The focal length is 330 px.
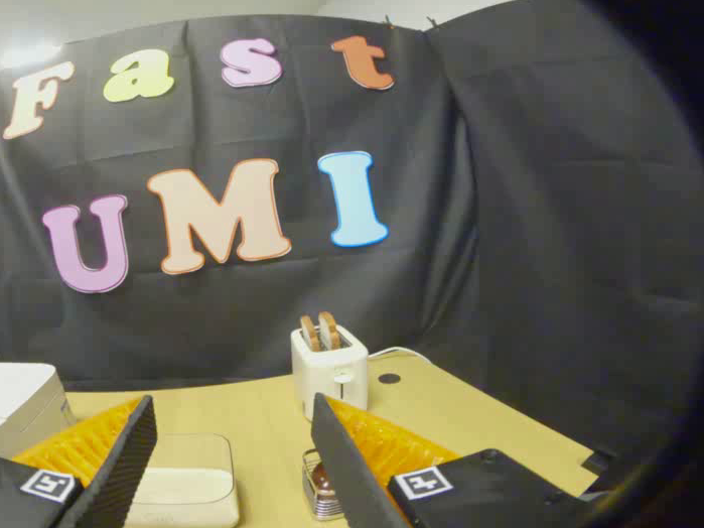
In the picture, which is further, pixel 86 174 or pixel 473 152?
pixel 473 152

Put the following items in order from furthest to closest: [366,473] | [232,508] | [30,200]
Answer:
[30,200], [232,508], [366,473]

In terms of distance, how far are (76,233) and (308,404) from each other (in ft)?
2.558

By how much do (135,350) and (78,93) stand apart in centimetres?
93.4

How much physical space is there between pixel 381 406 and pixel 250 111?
0.938m

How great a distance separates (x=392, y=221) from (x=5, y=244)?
1157 millimetres

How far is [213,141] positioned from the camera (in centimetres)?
77.4

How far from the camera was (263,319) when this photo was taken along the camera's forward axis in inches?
33.57

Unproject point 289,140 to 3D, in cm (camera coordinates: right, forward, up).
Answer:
(-15.8, 86.0, 40.8)

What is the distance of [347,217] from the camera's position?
2.999 feet

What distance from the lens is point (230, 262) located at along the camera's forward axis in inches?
31.81

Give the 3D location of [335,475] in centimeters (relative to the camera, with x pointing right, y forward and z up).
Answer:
(0.2, 9.9, -9.0)

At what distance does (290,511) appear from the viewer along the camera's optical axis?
0.319m

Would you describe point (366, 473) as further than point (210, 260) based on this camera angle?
No

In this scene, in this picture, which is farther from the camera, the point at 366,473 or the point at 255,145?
the point at 255,145

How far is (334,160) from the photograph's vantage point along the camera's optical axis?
35.56 inches

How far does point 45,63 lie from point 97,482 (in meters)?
1.268

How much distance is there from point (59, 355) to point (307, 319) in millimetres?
754

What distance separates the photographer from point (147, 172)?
69.4cm

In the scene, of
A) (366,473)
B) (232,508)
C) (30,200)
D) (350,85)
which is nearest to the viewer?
(366,473)

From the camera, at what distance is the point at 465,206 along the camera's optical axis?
1.007 m

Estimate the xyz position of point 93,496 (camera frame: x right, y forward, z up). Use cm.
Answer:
(-5.8, 4.1, -7.2)

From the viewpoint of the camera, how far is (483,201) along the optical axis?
100.9cm
